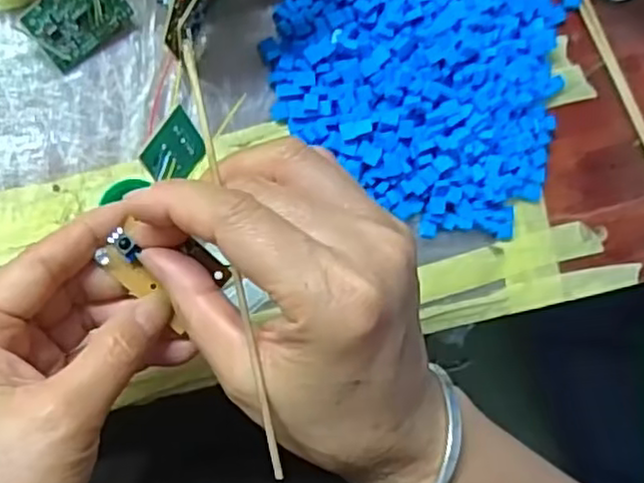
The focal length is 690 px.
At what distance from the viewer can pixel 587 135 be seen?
39.7 centimetres

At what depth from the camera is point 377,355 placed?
0.204m

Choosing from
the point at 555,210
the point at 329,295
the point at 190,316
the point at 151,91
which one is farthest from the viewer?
the point at 555,210

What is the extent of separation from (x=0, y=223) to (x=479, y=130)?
0.230 meters

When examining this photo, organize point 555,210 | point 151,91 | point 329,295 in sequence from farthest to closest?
point 555,210 > point 151,91 > point 329,295

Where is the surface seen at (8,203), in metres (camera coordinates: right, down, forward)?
(-0.142, -0.018, 0.294)

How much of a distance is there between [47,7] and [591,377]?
1050mm

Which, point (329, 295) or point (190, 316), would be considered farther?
point (190, 316)

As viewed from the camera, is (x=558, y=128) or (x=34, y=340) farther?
(x=558, y=128)

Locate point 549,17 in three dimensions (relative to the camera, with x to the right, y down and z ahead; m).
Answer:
(0.112, -0.112, 0.391)

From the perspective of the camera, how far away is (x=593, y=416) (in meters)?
1.162

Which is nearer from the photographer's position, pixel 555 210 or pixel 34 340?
pixel 34 340

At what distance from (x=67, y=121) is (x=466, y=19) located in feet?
0.635

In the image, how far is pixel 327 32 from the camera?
340 mm

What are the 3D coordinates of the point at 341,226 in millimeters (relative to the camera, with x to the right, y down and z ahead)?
(5, -4, 212)

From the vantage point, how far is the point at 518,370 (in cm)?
115.0

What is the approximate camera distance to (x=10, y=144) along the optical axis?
29.7 cm

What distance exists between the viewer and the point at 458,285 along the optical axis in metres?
0.365

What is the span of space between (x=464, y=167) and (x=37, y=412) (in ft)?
0.780

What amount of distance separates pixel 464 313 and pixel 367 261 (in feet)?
0.568

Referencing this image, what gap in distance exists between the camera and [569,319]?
1.141 m

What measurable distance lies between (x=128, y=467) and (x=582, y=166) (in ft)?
0.931

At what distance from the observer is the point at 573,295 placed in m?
0.384
